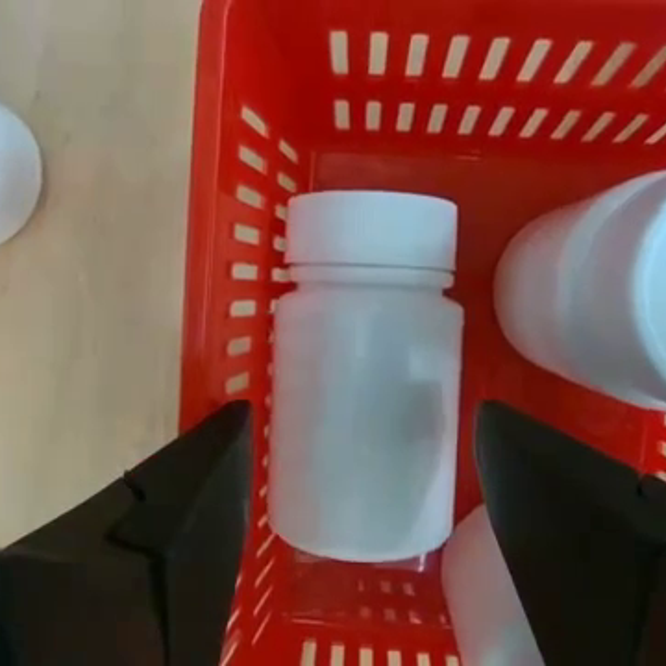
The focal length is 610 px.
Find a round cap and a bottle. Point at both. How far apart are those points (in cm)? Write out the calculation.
Round cap: pixel (354, 228), depth ≈ 11.2 cm
Bottle: pixel (367, 320), depth ≈ 11.3 cm
Offset in the image plane ≈ 1.7 cm
Depth offset = 11.3 - 11.2 = 0.1 cm
Distance = sqrt(offset in the image plane^2 + depth offset^2) = sqrt(1.7^2 + 0.1^2) = 1.7 cm
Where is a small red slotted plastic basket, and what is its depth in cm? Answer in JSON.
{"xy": [498, 104], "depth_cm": 12.6}
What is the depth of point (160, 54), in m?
0.152
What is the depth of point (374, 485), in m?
0.114
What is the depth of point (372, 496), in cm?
11.4
